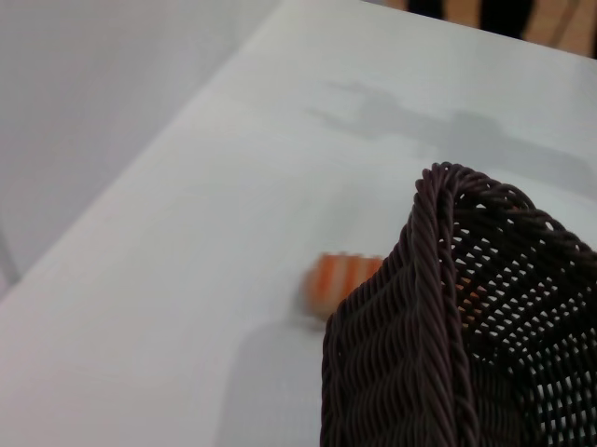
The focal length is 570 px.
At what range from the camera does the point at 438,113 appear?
720 millimetres

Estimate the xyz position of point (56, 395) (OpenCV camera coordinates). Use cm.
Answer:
(-18.3, 13.2, 44.5)

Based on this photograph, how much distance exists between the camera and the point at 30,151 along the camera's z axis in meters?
0.468

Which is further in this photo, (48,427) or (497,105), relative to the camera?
(497,105)

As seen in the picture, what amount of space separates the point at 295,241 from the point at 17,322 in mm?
257

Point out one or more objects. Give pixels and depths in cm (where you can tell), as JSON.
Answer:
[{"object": "black basket", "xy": [466, 308]}, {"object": "table", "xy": [187, 234], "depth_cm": 55.9}, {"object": "long bread", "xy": [340, 280], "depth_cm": 49.9}]

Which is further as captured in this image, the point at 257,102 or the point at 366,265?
the point at 257,102

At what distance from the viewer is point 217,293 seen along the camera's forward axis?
51.9 cm

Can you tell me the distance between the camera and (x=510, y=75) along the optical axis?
0.784 m

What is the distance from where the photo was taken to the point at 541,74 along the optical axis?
0.792 m

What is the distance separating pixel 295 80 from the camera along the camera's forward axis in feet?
2.458

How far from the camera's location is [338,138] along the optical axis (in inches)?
26.63

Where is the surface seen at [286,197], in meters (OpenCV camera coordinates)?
(-0.006, -0.030, 0.607)

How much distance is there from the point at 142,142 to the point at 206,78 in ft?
0.482

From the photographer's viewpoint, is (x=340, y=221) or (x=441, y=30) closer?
(x=340, y=221)

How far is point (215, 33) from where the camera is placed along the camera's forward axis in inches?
27.71

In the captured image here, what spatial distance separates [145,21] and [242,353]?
0.339 metres

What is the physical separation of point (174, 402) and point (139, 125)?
0.302 meters
